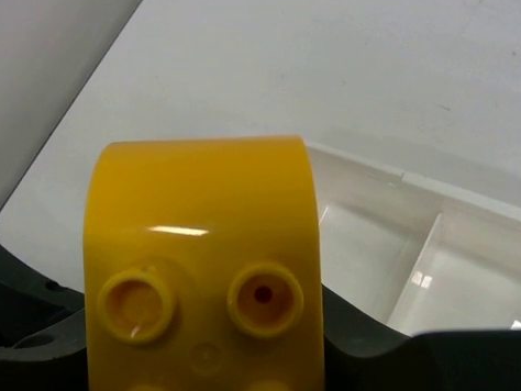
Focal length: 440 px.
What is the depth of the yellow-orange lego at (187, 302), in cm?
7.1
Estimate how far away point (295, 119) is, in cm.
39.7
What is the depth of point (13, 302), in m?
0.169
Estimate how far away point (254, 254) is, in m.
0.072
